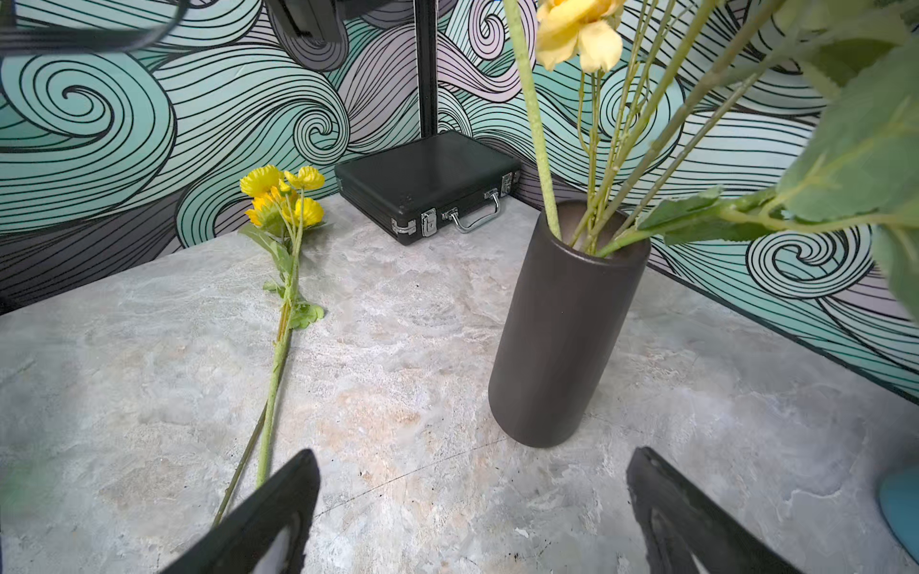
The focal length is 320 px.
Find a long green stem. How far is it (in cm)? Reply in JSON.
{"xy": [553, 226], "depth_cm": 21.5}
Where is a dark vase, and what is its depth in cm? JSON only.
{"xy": [576, 290], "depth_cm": 21.0}
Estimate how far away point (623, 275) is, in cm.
19.9
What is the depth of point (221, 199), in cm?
56.8
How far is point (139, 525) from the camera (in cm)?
25.9
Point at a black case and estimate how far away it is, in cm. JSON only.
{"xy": [426, 180], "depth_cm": 58.0}
